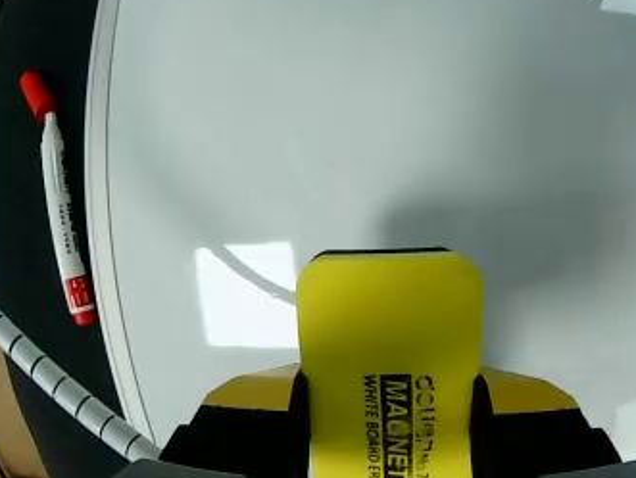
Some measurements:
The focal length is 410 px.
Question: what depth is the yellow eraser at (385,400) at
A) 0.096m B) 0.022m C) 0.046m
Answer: A

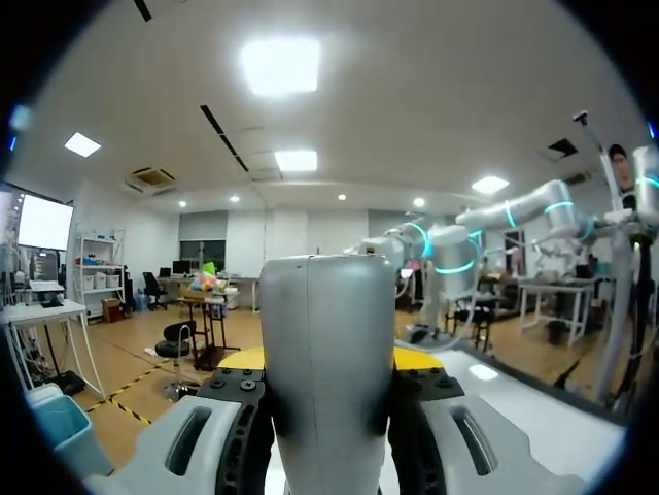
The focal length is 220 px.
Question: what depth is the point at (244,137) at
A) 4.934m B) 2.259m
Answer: B

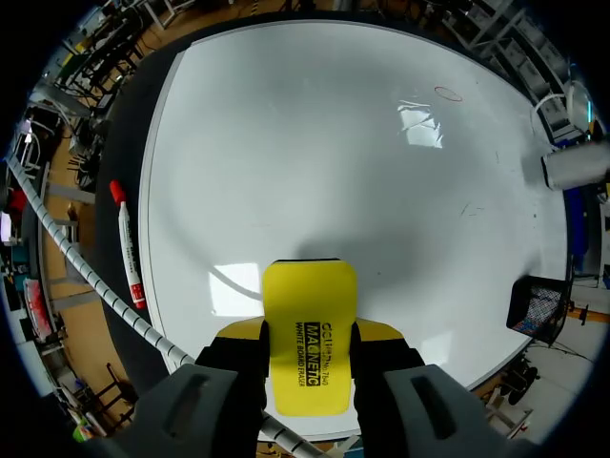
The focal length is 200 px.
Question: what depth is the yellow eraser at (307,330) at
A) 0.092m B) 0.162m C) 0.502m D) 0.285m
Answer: A

